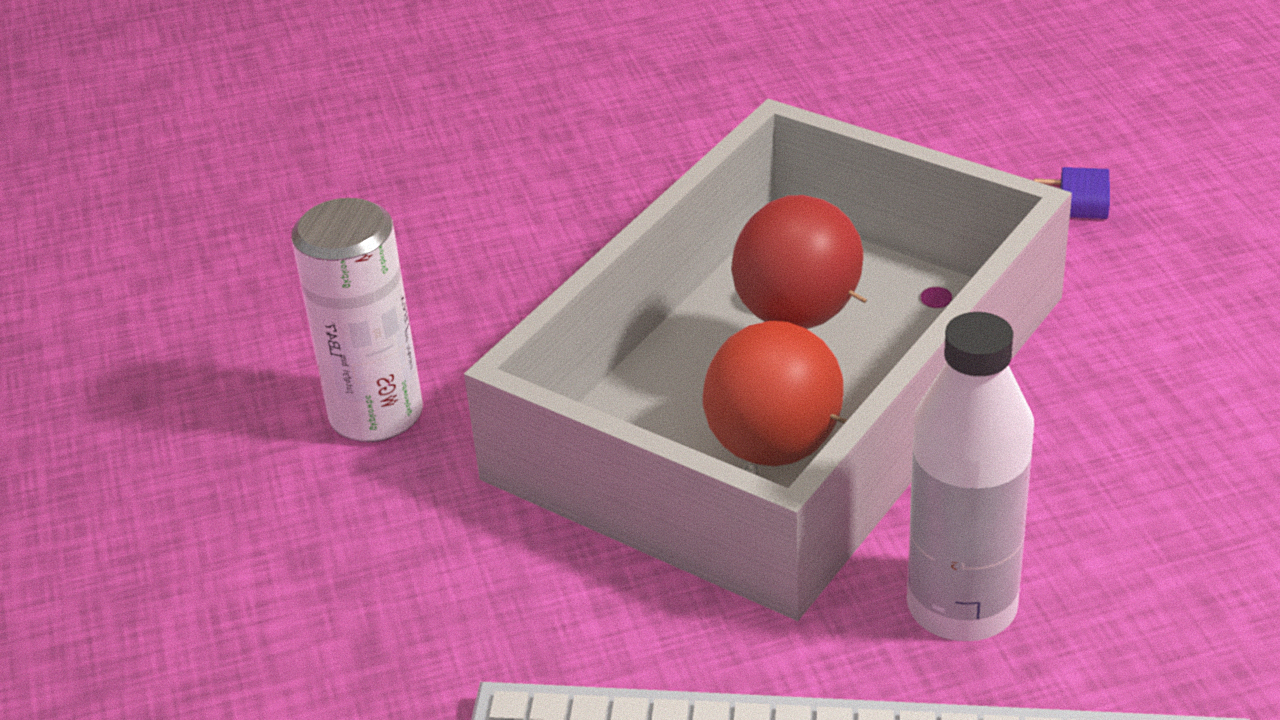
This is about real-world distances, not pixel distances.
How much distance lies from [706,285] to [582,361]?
0.401ft

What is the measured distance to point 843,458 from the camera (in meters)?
0.990

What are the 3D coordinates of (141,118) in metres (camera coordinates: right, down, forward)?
(-0.343, -0.166, 1.404)

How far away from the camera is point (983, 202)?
3.847ft

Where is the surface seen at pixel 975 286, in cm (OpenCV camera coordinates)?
(17.9, -3.9, 108.7)

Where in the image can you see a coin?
(936,297)

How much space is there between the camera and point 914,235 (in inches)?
47.94

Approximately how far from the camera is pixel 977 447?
91.6 cm

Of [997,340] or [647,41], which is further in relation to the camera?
[647,41]

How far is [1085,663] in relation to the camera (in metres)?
0.979

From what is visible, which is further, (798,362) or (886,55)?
(886,55)

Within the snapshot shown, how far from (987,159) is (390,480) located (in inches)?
17.88

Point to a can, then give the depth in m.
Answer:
(358, 318), 1.071 m

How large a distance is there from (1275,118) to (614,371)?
48.5 cm

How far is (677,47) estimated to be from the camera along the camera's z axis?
143.5 centimetres

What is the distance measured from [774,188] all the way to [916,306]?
0.128 metres

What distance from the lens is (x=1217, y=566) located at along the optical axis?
1.023 meters

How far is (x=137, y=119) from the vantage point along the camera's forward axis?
140.3 centimetres

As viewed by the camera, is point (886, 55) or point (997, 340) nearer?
point (997, 340)
